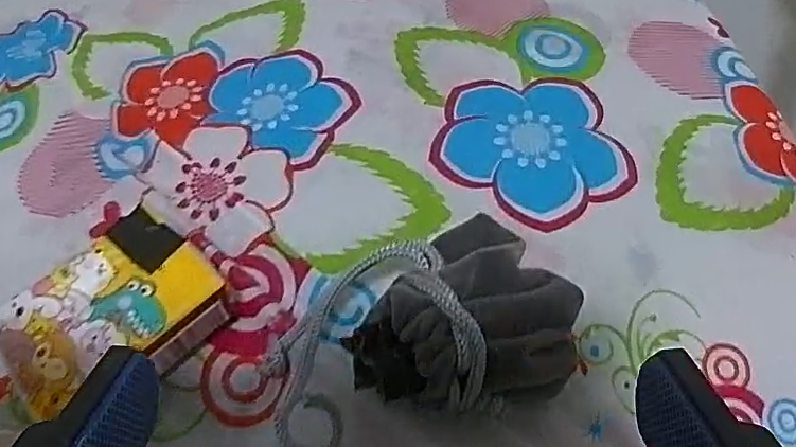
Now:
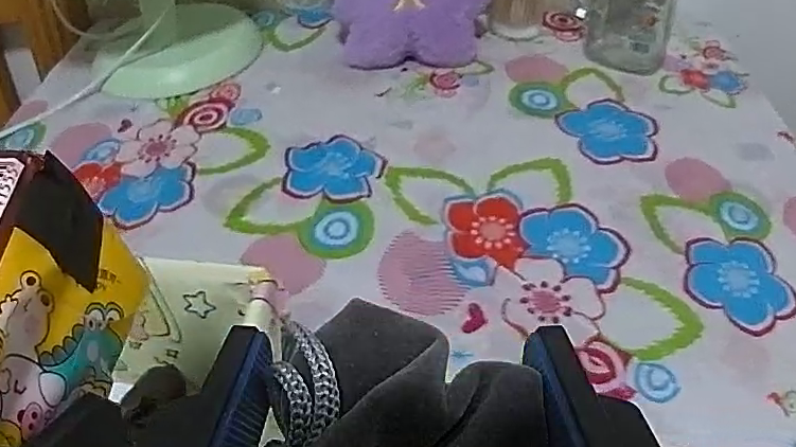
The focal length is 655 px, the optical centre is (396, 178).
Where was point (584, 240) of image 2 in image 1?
[292, 97]
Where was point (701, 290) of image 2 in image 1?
[459, 159]
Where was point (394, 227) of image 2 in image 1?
[60, 107]
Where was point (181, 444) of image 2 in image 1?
on the gripper
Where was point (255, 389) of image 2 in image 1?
on the gripper
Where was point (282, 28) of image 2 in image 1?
out of view
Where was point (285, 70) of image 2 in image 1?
out of view
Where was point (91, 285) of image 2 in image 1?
moved
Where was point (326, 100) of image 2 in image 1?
out of view
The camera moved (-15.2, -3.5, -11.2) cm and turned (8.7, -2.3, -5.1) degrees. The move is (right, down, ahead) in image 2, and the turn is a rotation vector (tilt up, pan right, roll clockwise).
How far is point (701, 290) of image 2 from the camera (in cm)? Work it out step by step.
Match in image 1: (459, 159)
Lens distortion: too large to triangulate
Depth by eye ≈ 36.5 cm
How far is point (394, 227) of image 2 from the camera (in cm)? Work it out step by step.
Match in image 1: (60, 107)
Lens distortion: too large to triangulate
Depth by eye ≈ 41.7 cm
